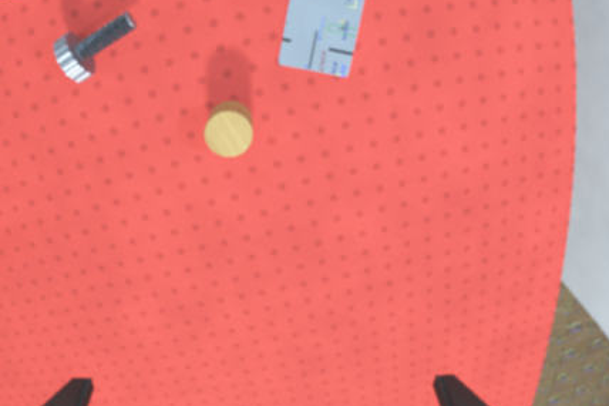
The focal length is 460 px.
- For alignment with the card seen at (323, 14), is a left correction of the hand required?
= no
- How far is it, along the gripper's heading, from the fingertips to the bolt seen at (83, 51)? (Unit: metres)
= 0.226
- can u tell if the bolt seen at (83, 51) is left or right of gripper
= left
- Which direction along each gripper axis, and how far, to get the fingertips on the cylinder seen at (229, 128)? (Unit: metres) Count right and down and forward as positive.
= -0.022, -0.012, 0.217
